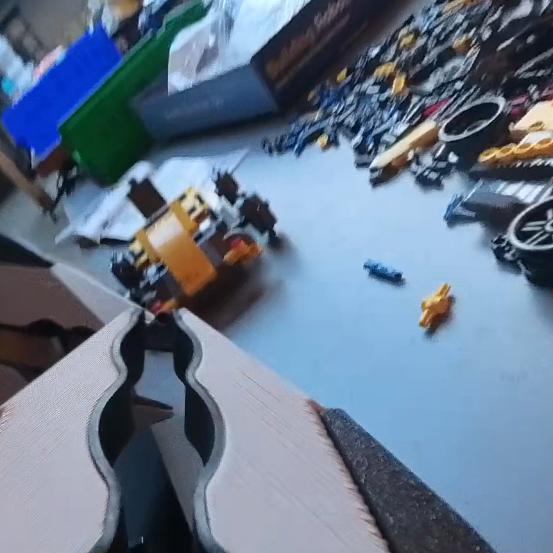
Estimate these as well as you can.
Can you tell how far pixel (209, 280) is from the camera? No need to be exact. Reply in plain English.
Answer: Estimated at 34 cm.
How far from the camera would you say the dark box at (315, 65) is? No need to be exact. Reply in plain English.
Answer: The camera is 57 cm from the dark box at (315, 65).
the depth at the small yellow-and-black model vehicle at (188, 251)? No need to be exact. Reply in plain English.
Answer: 34 cm or so.
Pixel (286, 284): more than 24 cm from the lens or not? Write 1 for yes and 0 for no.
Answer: 1
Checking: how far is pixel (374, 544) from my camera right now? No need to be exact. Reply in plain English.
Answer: 7 cm or so.
